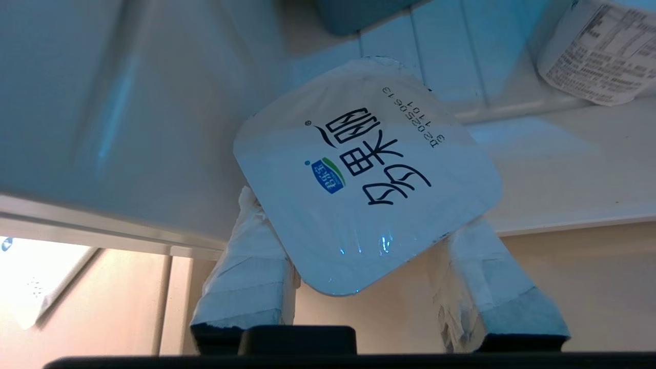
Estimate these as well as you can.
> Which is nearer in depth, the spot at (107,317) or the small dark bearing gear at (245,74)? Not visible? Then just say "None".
None
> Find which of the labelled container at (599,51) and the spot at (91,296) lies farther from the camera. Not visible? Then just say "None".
the spot at (91,296)
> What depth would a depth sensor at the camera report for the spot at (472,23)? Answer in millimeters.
~177mm
